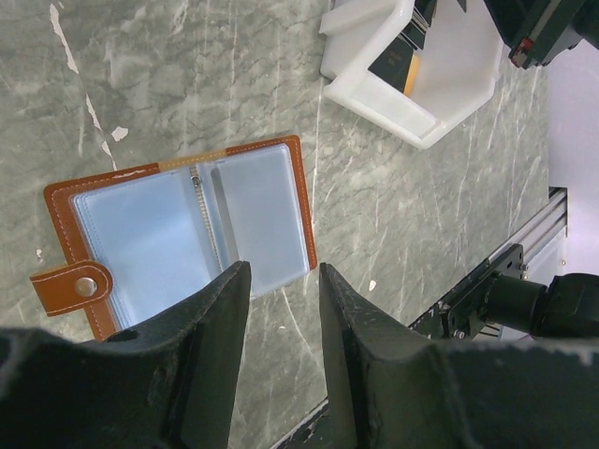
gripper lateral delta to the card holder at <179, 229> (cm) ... 7.1 to the left
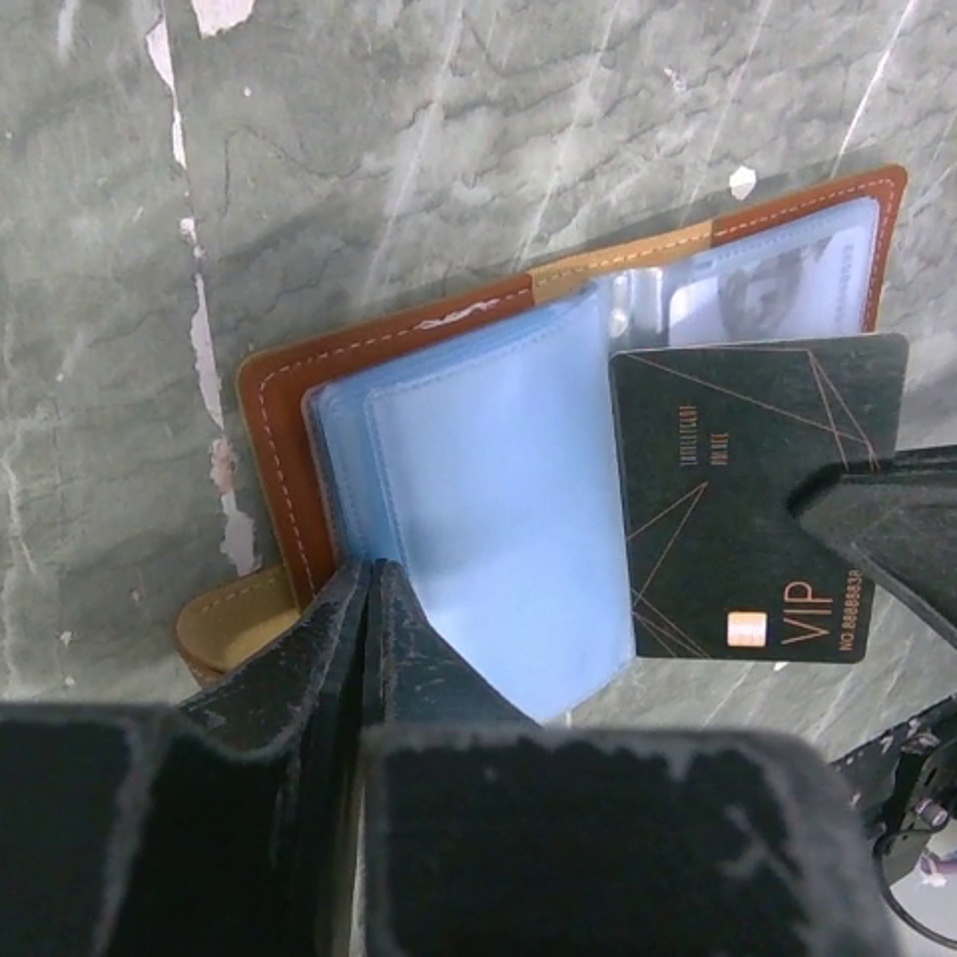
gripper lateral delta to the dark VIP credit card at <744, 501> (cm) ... 7.2 to the right
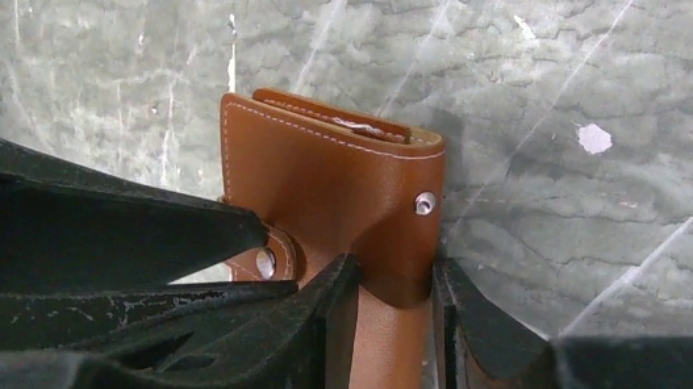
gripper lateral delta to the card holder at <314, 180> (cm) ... 2.6 to the left
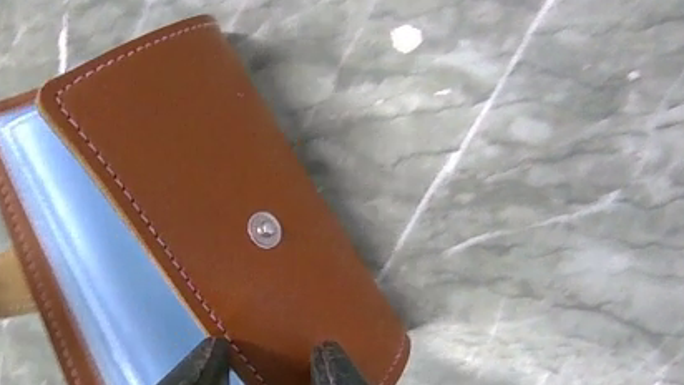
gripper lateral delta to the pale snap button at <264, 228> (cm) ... 0.5 to the left
